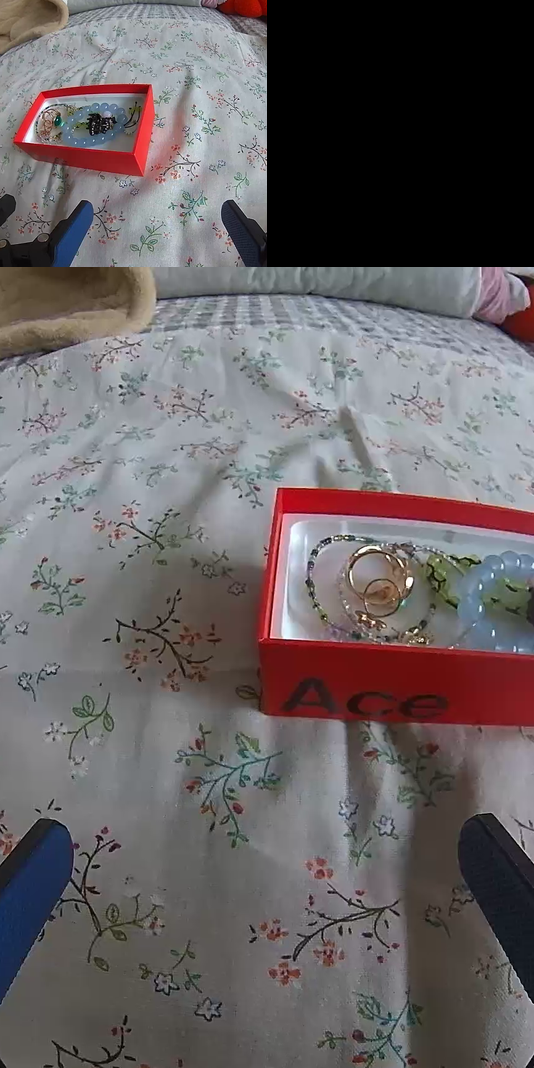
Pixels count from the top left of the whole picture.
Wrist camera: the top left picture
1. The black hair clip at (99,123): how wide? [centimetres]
2.0 centimetres
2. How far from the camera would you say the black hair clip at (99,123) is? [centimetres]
16.7 centimetres
